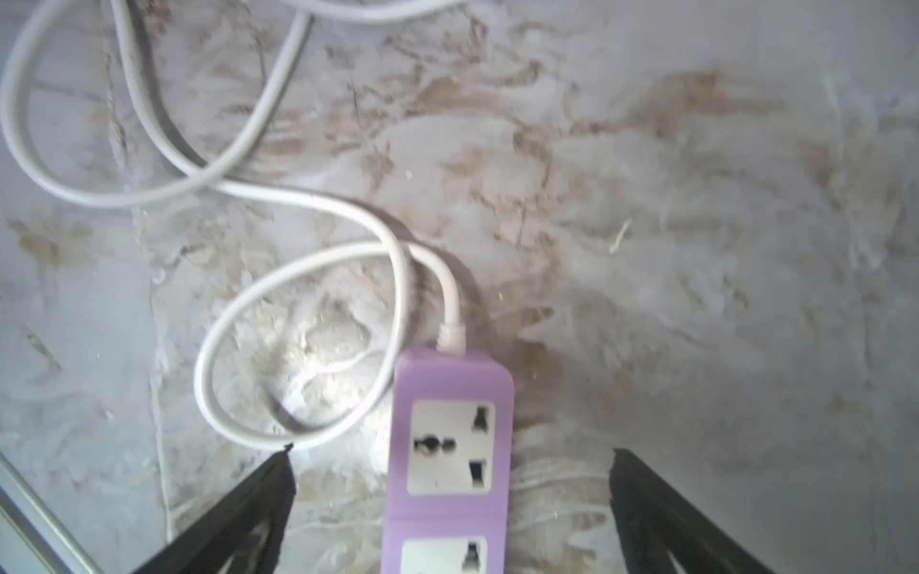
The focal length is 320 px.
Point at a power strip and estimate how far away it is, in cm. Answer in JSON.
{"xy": [448, 485], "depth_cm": 12.3}
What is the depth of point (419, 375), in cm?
12.2
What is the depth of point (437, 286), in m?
0.165
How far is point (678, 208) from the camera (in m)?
0.155
